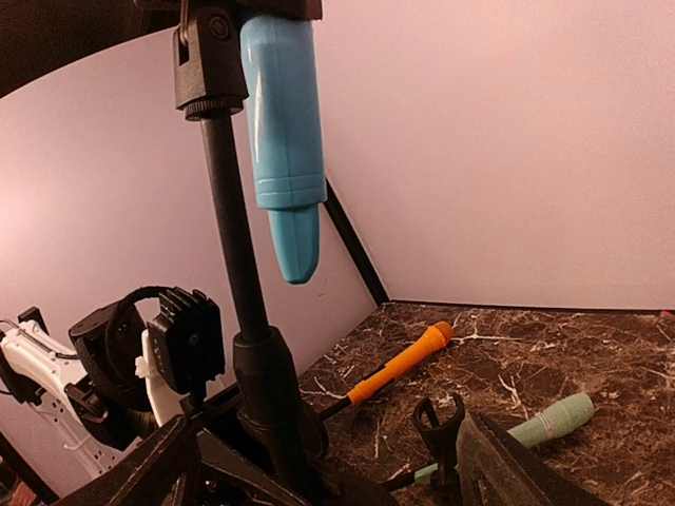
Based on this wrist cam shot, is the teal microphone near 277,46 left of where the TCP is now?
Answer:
Yes.
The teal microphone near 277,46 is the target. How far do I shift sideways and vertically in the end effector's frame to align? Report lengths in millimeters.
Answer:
Left by 19 millimeters; up by 106 millimeters.
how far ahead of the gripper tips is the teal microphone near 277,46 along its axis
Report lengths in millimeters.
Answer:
79 millimeters.
